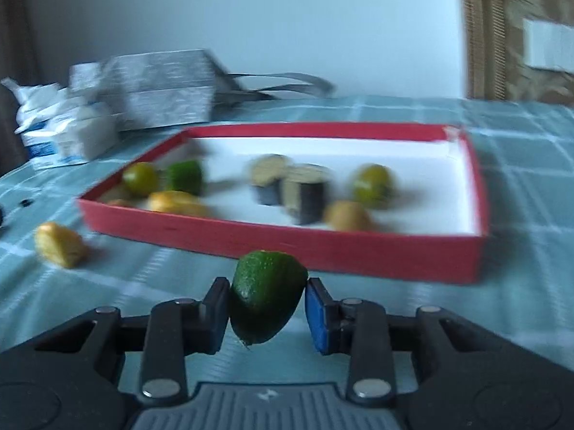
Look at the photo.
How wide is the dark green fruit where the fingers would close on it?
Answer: 0.024 m
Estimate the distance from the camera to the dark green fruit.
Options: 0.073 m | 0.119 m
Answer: 0.119 m
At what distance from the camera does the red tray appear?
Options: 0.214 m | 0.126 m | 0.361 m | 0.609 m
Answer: 0.214 m
